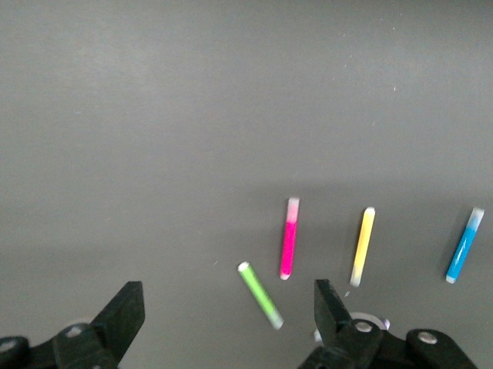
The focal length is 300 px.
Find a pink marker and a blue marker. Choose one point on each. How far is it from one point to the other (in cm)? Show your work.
Pink marker: at (289, 240), depth ~ 47.4 cm
Blue marker: at (464, 246), depth ~ 50.6 cm
Offset across the image ~ 30.6 cm
Depth offset = 50.6 - 47.4 = 3.2 cm
Total distance = sqrt(offset across the image**2 + depth offset**2) = sqrt(30.6**2 + 3.2**2) = 30.8 cm
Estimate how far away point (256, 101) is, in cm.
42.5
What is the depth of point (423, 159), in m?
0.470
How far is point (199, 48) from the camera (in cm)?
40.1
